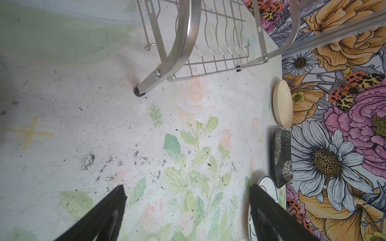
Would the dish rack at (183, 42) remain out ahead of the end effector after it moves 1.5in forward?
yes
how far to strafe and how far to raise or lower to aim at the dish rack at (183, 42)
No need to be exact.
Move the gripper 0in to the left and 3in up.
